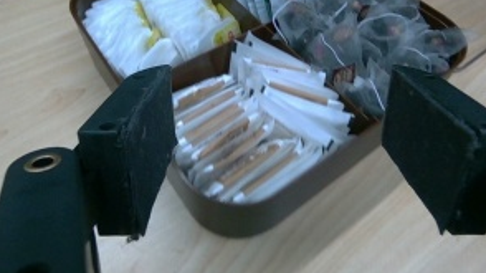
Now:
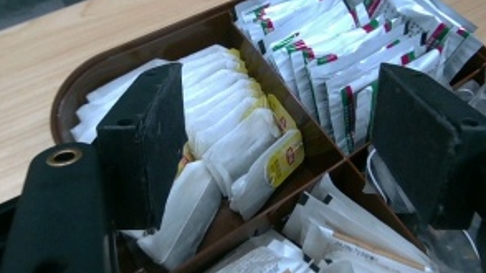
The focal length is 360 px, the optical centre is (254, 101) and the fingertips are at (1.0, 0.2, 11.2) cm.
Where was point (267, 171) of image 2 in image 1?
[214, 42]
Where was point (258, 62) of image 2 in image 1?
out of view
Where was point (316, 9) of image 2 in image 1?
out of view
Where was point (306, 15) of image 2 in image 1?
out of view
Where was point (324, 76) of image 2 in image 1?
out of view
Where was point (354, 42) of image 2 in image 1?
out of view
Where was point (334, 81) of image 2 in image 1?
out of view
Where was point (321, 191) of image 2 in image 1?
[246, 40]
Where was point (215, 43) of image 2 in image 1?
out of view
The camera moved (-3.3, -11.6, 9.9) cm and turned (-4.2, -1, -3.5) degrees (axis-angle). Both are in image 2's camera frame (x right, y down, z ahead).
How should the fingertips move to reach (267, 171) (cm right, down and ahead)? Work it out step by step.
Match in image 1: (214, 42)
Lens distortion: small
Without the rotation = (214, 42) rotated by (4.2, 1, 3.5) degrees = (224, 12)
Parallax in y = 12 - 171 = -159 px
Pixels from centre = 12 - 101 = -89 px
Depth = (focal length * move down - pixels from centre * move ahead) / parallax = (360 * (-11.6) - (-89) * 9.9) / (-159) = (-4176 - (-881.1)) / (-159) = -3294.9 / (-159) = 20.7 cm
Right of the camera = (x - centre x) * depth / focal length = (267 - 254) * 20.7 / 360 = 0.7 cm
Down from the camera = (y - centre y) * depth / focal length = (171 - 101) * 20.7 / 360 = 4.0 cm
From the fingertips = (right, down, depth) - fingertips = (0.7, 4.0, 20.7) - (1.0, 0.2, 11.2) = (-0.3, 3.8, 9.5) cm
Between the fingers? no
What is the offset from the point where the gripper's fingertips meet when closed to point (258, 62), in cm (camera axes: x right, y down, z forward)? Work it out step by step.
Match in image 1: out of view, so can't triangulate
Estimated depth ≈ 24.0 cm
Right of the camera = (x - centre x) * depth / focal length = (258 - 254) * 24.0 / 360 = 0.3 cm
Down from the camera = (y - centre y) * depth / focal length = (62 - 101) * 24.0 / 360 = -2.6 cm
From the fingertips = (right, down, depth) - fingertips = (0.3, -2.6, 24.0) - (1.0, 0.2, 11.2) = (-0.7, -2.8, 12.8) cm
Between the fingers? no
